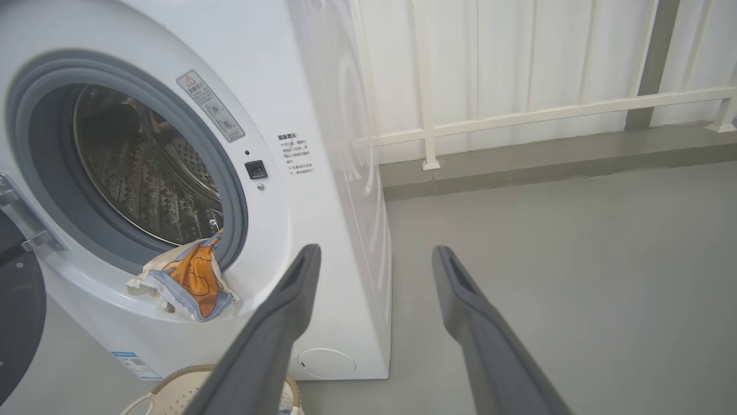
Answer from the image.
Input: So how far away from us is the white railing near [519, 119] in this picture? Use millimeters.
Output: around 987 millimeters
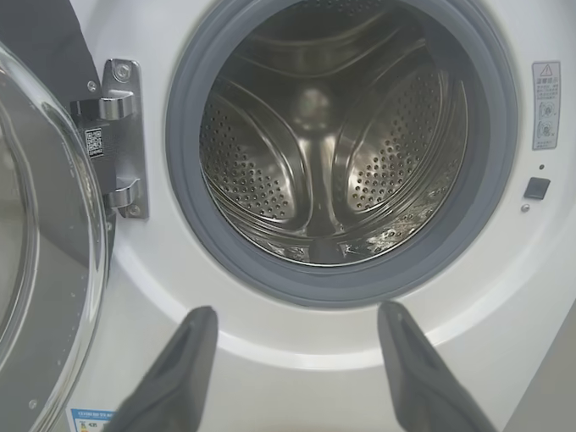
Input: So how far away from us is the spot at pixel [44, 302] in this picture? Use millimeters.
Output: around 271 millimeters
